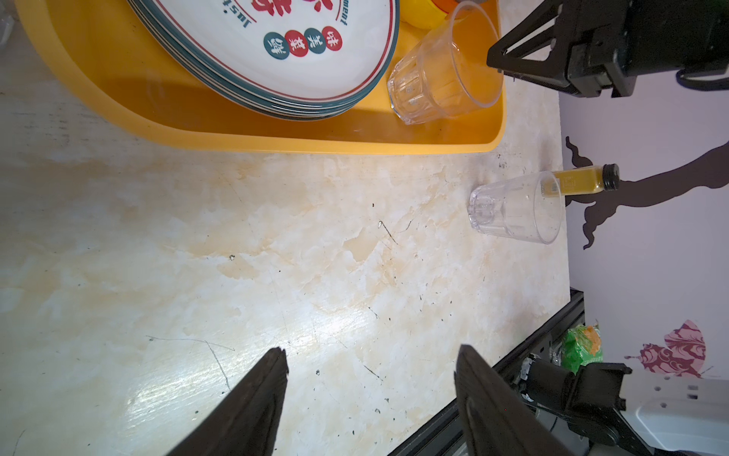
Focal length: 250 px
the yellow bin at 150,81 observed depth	6.6 inches.
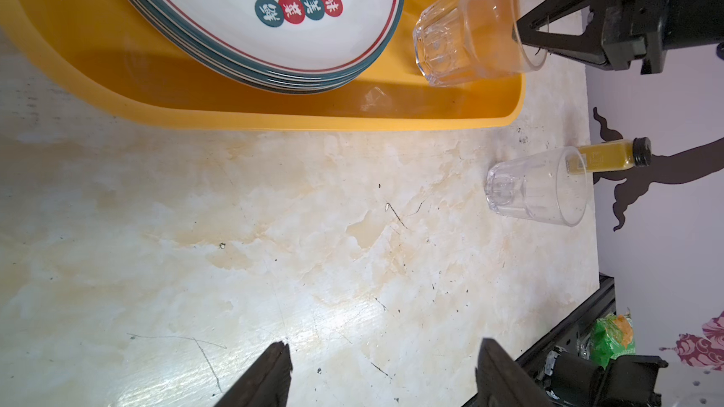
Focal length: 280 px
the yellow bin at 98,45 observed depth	6.2 inches.
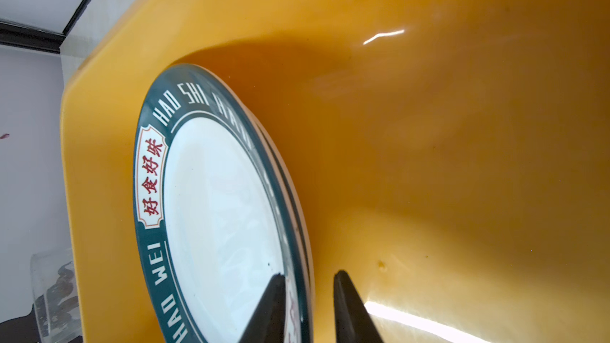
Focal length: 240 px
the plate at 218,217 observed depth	6.1 inches.
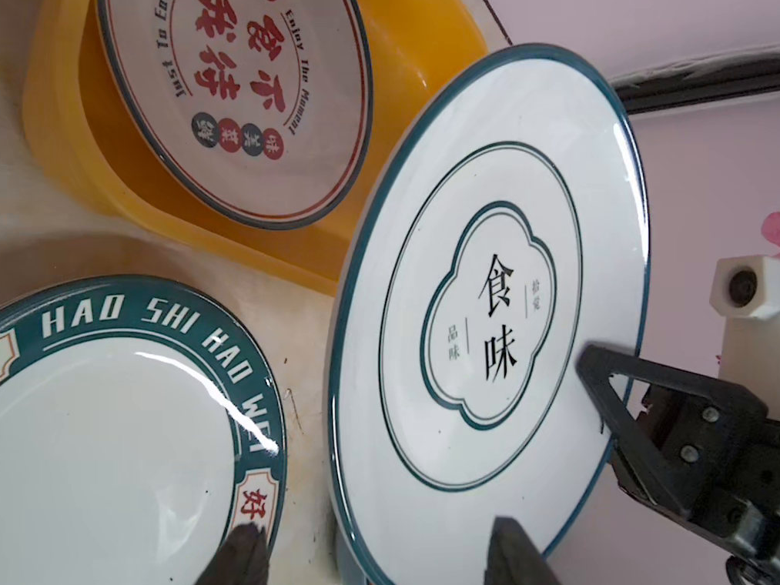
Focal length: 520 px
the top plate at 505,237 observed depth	8.1 inches.
